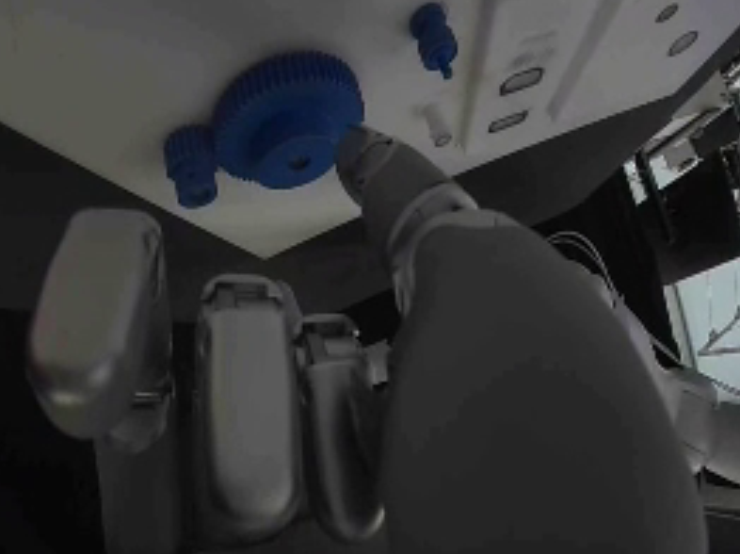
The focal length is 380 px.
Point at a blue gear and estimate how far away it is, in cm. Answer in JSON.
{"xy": [281, 122], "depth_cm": 12.7}
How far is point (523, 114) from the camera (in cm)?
20.4
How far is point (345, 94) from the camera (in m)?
0.132
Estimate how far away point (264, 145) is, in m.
0.132
